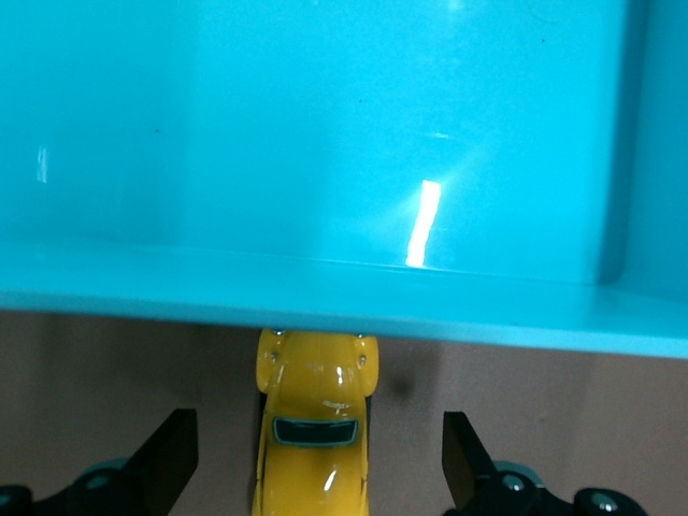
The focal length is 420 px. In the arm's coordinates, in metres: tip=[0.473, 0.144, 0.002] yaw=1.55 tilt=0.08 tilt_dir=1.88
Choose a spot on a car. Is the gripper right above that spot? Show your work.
Car: at (316, 399)
Going straight down, the gripper lands at: (321, 420)
Offset right in the image ≈ -0.001 m
Offset up in the image ≈ 0.015 m
Image right, in the arm's axes = (cos(yaw), sin(yaw)) = (cos(1.55), sin(1.55)) = (0.021, 1.000)
Image up, in the arm's axes = (-sin(yaw), cos(yaw)) = (-1.000, 0.021)
Move = offset right * image right + offset up * image up = -0.001 * (0.021, 1.000) + 0.015 * (-1.000, 0.021) = (-0.015, -0.001) m
Goal = tip + move = (0.473, 0.144) + (-0.015, -0.001) = (0.458, 0.143) m
Length of the move = sqrt((-0.015)^2 + (-0.001)^2) = 0.015 m
Lined up (within 0.02 m)? 0.015 < 0.02, so yes
